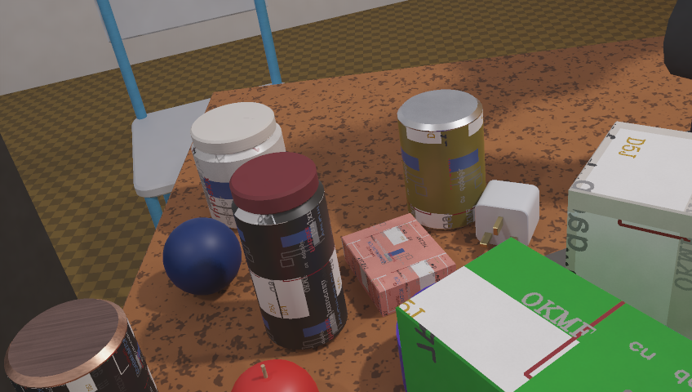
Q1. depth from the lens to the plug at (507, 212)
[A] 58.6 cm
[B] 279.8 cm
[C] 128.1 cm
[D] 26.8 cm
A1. [A]

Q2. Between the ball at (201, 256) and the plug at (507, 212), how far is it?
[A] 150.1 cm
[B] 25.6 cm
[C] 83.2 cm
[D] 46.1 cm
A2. [B]

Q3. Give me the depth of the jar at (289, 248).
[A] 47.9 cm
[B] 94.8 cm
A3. [A]

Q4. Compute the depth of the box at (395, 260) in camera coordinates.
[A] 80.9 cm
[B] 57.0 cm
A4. [B]

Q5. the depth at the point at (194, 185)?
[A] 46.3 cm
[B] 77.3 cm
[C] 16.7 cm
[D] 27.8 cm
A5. [B]

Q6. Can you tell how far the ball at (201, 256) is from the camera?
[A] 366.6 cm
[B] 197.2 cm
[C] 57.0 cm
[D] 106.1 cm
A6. [C]

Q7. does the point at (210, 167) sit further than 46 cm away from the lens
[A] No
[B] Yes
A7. [B]

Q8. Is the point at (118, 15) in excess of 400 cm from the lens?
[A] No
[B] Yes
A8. [A]

